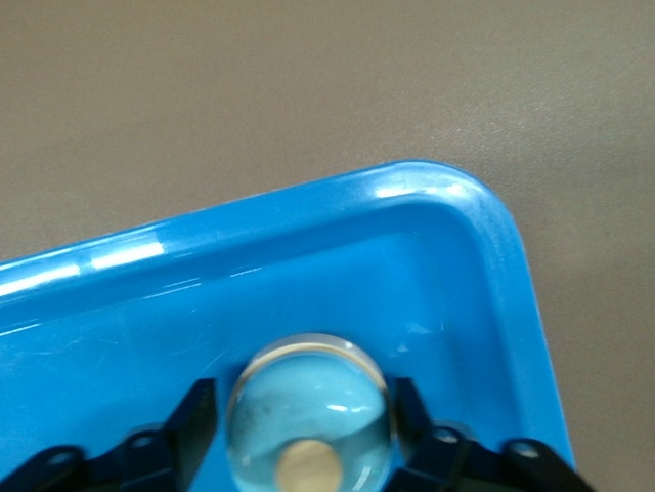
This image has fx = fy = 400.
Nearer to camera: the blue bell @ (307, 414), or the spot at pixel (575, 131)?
blue bell @ (307, 414)
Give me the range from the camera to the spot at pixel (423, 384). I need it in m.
0.159
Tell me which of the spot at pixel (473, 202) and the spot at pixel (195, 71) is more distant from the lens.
spot at pixel (195, 71)
